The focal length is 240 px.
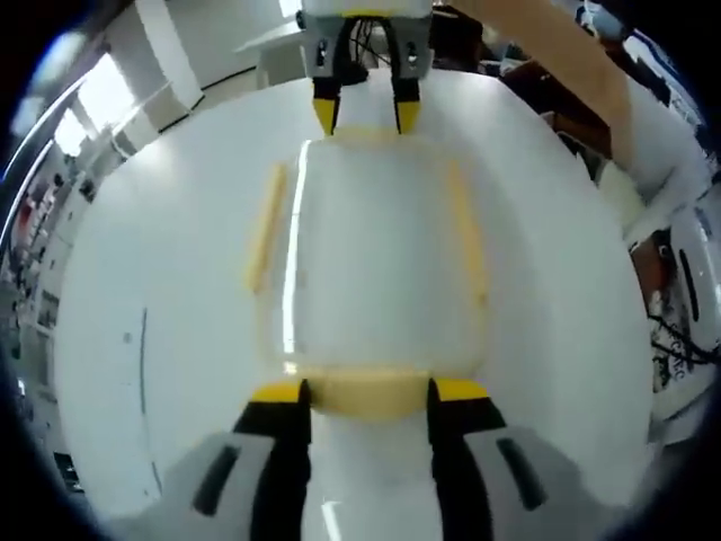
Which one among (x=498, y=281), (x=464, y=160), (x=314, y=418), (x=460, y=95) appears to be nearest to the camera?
(x=314, y=418)

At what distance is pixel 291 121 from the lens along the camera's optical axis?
0.869 feet

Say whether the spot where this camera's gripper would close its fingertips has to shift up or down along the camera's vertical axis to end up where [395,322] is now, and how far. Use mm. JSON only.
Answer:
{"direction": "up", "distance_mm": 19}

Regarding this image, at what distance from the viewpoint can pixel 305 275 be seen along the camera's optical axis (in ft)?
0.538

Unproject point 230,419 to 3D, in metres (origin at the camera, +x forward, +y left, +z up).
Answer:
(0.129, 0.099, -0.110)

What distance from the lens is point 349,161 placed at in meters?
0.215

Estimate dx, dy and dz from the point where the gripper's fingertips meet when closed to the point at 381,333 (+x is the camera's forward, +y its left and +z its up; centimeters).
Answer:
(1.1, -1.2, 1.4)

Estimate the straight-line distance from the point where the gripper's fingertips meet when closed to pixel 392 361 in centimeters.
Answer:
1.8

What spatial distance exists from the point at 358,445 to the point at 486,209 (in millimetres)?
208

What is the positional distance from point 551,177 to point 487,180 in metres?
0.104

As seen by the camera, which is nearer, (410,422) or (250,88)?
(410,422)

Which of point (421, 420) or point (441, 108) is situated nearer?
point (421, 420)

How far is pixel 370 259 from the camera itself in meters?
0.158

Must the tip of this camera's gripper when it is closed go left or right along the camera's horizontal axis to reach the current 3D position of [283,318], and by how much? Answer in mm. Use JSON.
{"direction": "left", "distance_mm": 55}

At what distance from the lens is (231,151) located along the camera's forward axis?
0.252 metres

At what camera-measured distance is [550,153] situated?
0.720 ft

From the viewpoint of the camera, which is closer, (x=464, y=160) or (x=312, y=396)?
(x=312, y=396)

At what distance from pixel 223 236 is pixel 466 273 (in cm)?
20.9

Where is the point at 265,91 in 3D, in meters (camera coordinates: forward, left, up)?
(0.338, 0.196, 0.350)

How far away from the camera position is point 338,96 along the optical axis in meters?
0.160

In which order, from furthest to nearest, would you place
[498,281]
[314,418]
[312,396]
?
[498,281] → [314,418] → [312,396]

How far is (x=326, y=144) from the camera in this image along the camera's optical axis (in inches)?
9.09

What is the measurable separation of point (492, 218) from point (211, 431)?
29.1cm

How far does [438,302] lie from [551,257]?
4.86 inches

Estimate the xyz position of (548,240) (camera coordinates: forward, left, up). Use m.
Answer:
(0.168, -0.166, 0.027)

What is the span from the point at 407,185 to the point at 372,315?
4.73 inches

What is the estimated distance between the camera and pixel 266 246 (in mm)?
184
